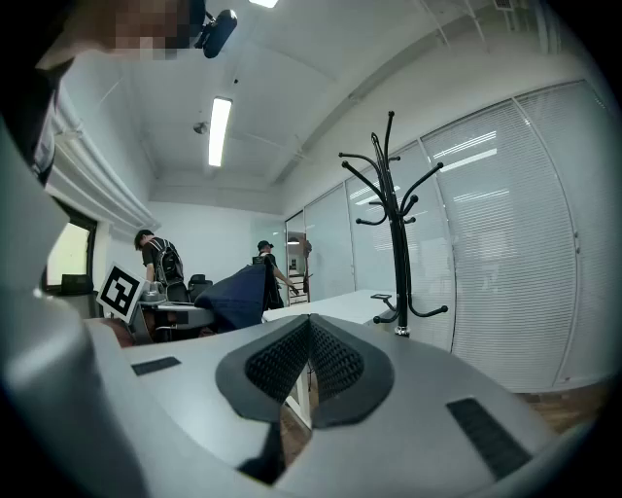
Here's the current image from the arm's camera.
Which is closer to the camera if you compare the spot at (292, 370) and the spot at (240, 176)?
The spot at (292, 370)
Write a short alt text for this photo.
A fisheye view from a gripper shows an office-like room with desks, a stand with hooks and people in the background.
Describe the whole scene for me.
This is a wide, rounded view of a bright room with white walls, a long ceiling light and glass panels with blinds along the right side. Dark gripper fingers are in front, with pale tables and a black coat stand beyond them. Two people in dark clothes stand toward the back, one wearing a backpack, and part of another person with a blurred face is at the upper left.
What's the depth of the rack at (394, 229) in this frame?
436 millimeters
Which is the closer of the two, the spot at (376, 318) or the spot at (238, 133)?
The spot at (376, 318)
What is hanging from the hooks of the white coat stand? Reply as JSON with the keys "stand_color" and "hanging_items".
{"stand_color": "black, not white", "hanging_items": "none visible"}
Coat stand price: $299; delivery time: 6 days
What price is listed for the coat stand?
The coat stand is listed at $299.
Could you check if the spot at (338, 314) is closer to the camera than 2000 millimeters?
Yes
